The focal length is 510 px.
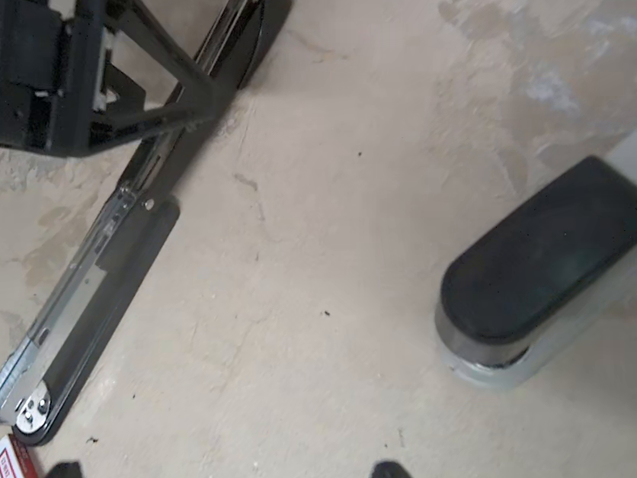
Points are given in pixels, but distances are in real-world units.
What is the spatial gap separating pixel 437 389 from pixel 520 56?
14.1 cm

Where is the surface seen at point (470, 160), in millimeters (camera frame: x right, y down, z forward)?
(64, -33, 241)

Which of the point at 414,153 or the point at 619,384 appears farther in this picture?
the point at 414,153

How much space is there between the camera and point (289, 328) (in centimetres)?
24.7

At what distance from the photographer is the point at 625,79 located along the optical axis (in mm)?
229

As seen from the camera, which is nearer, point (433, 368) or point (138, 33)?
point (138, 33)

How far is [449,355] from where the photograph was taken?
22.3 centimetres

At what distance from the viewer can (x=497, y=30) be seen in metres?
0.252

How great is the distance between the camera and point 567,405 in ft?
0.682

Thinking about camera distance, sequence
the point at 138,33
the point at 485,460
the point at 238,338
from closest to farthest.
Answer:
the point at 138,33 → the point at 485,460 → the point at 238,338

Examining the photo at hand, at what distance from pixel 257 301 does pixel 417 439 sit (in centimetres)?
9.0

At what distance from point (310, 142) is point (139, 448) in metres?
0.171

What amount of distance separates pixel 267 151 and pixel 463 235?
10.6 centimetres

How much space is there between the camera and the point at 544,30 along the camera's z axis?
0.245 metres

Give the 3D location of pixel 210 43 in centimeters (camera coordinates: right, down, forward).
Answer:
(-6.0, -10.1, 27.1)

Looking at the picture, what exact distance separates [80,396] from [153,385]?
0.051 meters

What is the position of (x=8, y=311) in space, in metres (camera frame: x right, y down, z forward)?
(-0.205, 0.045, 0.311)

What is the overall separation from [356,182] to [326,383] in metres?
0.088

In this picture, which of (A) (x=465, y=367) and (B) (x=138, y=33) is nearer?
(B) (x=138, y=33)

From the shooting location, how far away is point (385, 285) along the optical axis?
0.238 meters

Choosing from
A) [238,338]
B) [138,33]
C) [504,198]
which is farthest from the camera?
[238,338]

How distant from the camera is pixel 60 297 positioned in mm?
267

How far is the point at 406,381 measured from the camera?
0.742ft
